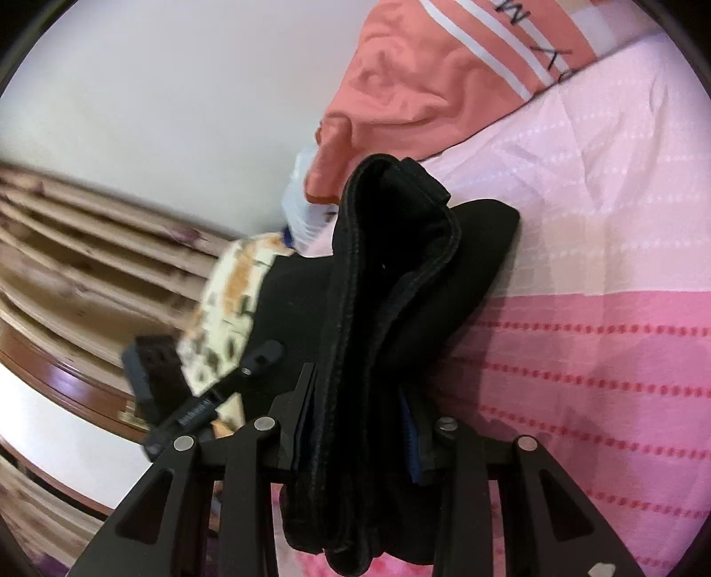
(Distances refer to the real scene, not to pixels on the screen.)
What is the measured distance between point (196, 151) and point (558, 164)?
68.4 cm

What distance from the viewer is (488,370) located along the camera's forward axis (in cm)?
11.0

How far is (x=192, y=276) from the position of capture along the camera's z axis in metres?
0.865

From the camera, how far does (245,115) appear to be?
0.381m

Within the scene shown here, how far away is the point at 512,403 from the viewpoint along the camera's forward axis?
3.66 inches

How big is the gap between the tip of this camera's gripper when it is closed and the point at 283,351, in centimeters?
10.7

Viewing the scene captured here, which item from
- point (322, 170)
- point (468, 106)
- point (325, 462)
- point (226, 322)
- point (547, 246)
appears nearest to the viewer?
point (325, 462)

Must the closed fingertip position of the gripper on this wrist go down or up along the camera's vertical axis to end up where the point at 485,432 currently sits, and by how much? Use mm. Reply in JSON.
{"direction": "down", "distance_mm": 20}

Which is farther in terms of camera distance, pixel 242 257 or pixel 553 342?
pixel 242 257

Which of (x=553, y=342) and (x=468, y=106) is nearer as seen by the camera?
(x=553, y=342)

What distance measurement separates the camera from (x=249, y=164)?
1.726 ft

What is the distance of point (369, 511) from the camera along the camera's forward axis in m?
0.074

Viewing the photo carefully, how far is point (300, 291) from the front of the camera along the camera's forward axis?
0.770 feet

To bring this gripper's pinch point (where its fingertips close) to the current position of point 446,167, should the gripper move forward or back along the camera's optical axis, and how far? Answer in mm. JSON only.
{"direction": "forward", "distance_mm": 56}

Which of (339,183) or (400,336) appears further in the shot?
(339,183)

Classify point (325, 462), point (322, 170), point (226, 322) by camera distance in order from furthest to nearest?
point (226, 322)
point (322, 170)
point (325, 462)

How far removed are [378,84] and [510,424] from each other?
0.258m

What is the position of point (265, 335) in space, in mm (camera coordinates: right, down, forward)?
(-86, 31, 240)

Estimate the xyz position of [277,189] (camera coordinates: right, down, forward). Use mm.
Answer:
(-197, -272, 606)

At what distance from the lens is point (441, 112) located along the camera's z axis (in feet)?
0.541

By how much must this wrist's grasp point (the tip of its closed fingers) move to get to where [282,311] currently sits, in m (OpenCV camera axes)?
(-0.069, -0.027, 0.110)

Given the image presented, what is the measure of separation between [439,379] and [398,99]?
0.213 metres

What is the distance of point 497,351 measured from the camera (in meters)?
0.109

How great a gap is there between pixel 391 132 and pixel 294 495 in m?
0.259

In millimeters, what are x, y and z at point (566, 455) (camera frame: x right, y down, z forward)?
(72, 54, 63)

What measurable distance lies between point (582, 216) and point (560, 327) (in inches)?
1.98

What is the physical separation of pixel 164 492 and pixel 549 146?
0.723ft
